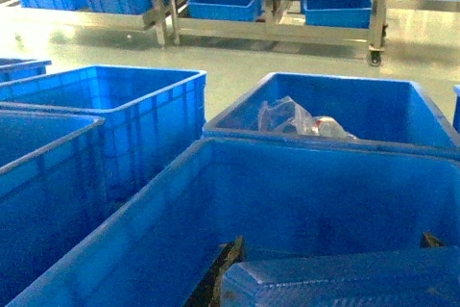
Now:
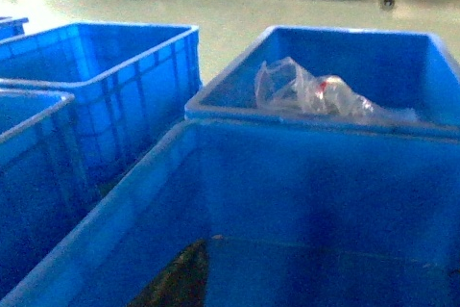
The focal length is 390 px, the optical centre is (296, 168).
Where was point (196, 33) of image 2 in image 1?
[204, 76]
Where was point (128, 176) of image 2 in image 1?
[160, 174]
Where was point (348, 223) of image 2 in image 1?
[340, 231]
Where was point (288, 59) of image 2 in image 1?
[287, 98]
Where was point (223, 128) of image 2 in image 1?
[235, 145]
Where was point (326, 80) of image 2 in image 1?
[320, 119]
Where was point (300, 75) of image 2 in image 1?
[298, 112]
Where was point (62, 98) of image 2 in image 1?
[95, 120]
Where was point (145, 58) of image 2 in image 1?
[161, 94]
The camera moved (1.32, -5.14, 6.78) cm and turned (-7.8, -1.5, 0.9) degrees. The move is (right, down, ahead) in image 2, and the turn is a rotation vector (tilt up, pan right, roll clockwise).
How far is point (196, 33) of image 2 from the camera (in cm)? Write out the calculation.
In image 1: (204, 76)
Lens distortion: small
Corrected for the turn = (204, 76) rotated by (7.8, 1.5, -0.9) degrees = (209, 20)
Parallax in x = 209 - 196 = 13 px
Pixels from centre = 209 - 296 = -87 px
Depth = (focal length * move right - pixels from centre * move ahead) / parallax = (390 * 1.32 - (-87) * 6.78) / 13 = (514.8 - (-589.86)) / 13 = 1104.66 / 13 = 85.0 cm
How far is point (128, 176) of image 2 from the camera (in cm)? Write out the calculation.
In image 1: (160, 174)
Lens distortion: small
Corrected for the turn = (160, 174) rotated by (7.8, 1.5, -0.9) degrees = (170, 123)
Parallax in y = 123 - 176 = -53 px
Pixels from centre = 123 - 168 = -45 px
Depth = (focal length * move down - pixels from centre * move ahead) / parallax = (390 * (-5.14) - (-45) * 6.78) / (-53) = (-2004.6 - (-305.1)) / (-53) = -1699.5 / (-53) = 32.1 cm
